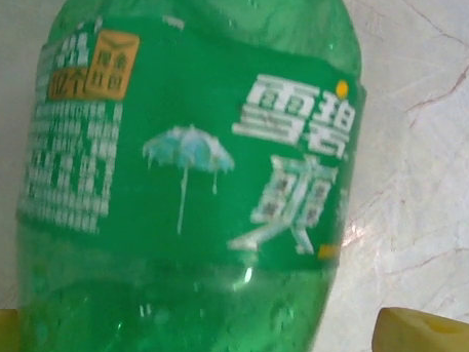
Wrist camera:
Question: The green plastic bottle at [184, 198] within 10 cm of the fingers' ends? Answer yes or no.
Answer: yes

